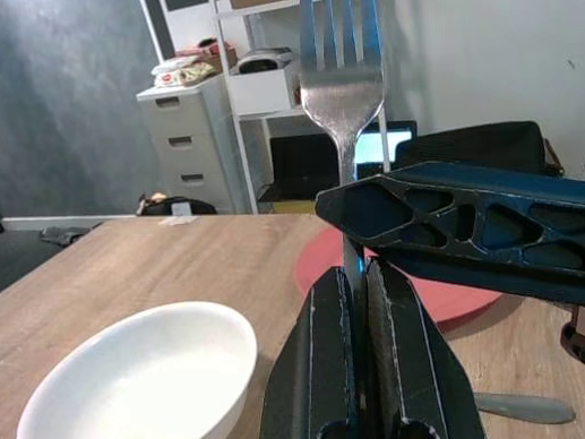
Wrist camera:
Q: Quick one: depth of the grey utensil handle @ x=519, y=407? Tell me briefly.
A: It's about 0.278 m away.
Q: Quick one: depth of the spot at pixel x=377, y=268? Tell me briefly.
A: It's about 0.096 m away.
Q: Quick one: depth of the spot at pixel x=169, y=261? Tell me briefly.
A: It's about 0.569 m away.
